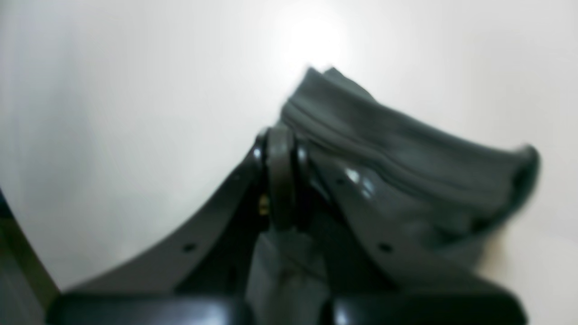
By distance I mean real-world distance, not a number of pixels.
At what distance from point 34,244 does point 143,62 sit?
18.9cm

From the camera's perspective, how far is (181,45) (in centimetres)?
21.0

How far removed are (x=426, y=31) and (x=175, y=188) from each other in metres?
0.225

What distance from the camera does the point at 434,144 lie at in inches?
6.12

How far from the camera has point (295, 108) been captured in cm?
17.1

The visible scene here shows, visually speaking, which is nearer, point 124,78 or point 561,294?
point 561,294

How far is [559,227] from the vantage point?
0.152 meters

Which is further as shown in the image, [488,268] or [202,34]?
[202,34]

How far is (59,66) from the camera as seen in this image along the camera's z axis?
0.228 m

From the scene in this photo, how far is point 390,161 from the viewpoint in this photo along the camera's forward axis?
158mm

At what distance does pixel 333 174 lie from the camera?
0.088 meters

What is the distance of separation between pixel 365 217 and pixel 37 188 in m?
0.293

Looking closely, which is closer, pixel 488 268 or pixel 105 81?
pixel 488 268

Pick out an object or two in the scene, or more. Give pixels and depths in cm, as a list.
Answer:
- t-shirt (407, 154): 15.7 cm

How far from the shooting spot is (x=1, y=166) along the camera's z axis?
23.2 centimetres

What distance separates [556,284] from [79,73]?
1.297ft

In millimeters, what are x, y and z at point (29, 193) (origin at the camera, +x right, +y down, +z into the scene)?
(-238, 28, 223)

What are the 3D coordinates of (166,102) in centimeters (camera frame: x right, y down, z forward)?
(-10.2, -5.0, 20.6)
